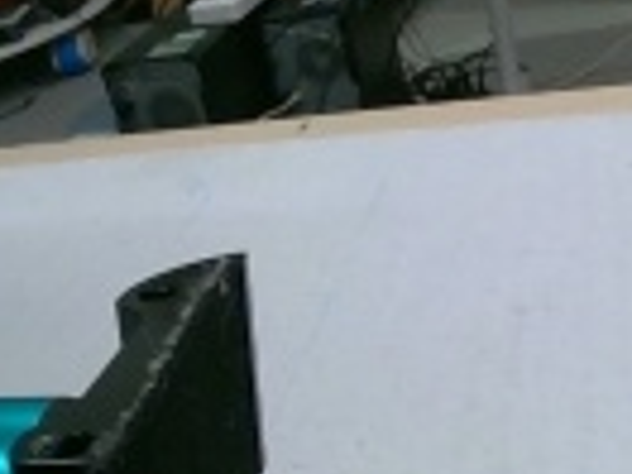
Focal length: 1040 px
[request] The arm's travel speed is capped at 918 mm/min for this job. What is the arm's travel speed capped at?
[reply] The arm's travel speed is capped at 918 mm/min.
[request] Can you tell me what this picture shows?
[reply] A blurry view of a pale, mostly bare surface with a dark angular part and a bit of teal at the lower left, and dark boxy equipment and cables beyond the far edge.
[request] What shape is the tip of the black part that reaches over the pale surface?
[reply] Angular, roughly a wedge
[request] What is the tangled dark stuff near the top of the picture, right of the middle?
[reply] It looks like cables
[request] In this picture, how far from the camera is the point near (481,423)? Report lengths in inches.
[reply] 10.1 inches
